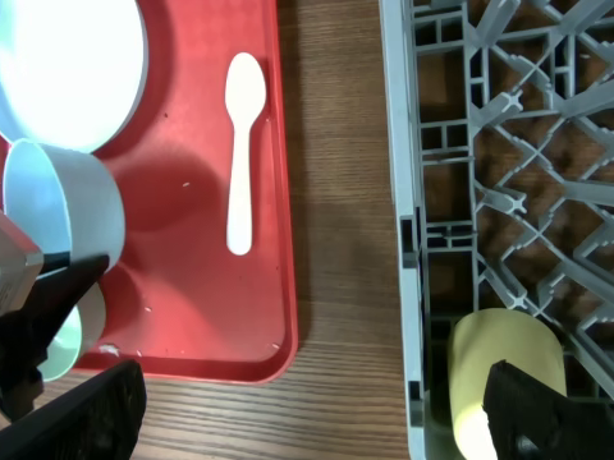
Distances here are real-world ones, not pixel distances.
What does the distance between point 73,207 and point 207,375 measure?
186mm

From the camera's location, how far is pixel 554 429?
68 millimetres

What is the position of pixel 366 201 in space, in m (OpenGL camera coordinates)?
(0.047, 0.023, -0.326)

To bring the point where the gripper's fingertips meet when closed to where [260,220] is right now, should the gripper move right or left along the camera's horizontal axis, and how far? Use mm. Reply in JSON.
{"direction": "left", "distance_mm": 40}

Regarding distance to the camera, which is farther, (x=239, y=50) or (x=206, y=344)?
(x=206, y=344)

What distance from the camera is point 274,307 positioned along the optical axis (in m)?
0.357

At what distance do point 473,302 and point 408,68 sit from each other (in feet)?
0.577

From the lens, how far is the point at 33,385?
22.6 cm

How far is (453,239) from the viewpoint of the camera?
0.298m

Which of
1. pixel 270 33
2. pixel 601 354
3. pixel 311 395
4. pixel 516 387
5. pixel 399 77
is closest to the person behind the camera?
pixel 516 387

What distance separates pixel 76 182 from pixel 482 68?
0.935 ft

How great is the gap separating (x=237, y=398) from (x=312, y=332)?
0.102 metres

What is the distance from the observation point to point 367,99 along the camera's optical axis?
1.030 ft

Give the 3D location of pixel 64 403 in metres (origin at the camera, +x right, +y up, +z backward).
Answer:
(-0.041, -0.029, -0.070)

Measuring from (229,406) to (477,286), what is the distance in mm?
249

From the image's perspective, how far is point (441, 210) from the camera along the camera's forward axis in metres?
0.309

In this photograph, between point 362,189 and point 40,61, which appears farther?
point 40,61

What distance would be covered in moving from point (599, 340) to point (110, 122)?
42.8cm

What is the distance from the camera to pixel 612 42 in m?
0.245

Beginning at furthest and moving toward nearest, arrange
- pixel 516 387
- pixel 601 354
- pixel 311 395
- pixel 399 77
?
pixel 311 395
pixel 601 354
pixel 399 77
pixel 516 387

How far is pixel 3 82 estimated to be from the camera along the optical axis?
0.387m

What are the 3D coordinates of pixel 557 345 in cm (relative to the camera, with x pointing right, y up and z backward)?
(16.3, -7.5, -26.5)

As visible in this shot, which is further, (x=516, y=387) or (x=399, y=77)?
(x=399, y=77)

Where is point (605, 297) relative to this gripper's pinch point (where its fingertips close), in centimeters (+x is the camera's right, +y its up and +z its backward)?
(16.1, -0.2, -12.7)

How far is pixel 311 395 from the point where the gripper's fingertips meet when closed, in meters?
0.291

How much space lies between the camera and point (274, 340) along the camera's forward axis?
14.24 inches

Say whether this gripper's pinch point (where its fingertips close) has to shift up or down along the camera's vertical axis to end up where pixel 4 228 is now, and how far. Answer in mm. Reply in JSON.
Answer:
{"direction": "up", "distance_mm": 36}
